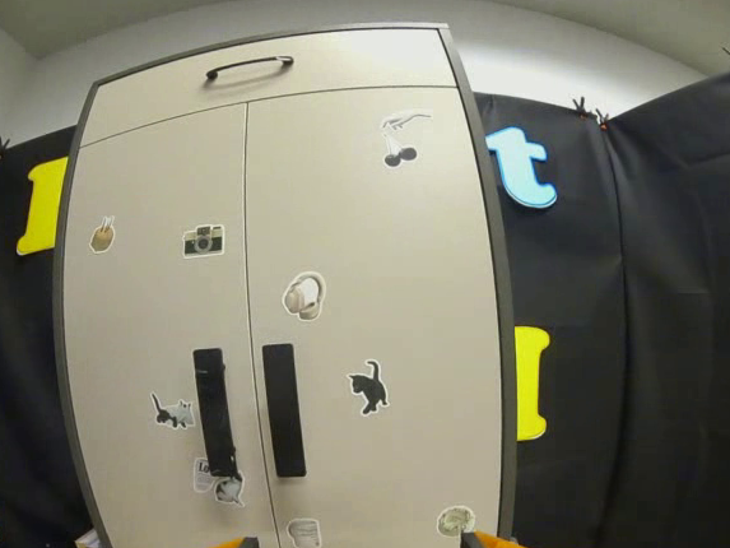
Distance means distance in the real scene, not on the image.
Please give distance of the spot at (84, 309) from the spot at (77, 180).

22.9 cm

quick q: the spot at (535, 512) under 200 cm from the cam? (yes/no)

yes

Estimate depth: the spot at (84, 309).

37.0 cm

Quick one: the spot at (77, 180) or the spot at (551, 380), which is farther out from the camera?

the spot at (551, 380)

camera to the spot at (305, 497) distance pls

32.7 cm

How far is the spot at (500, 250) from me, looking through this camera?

38.4 cm

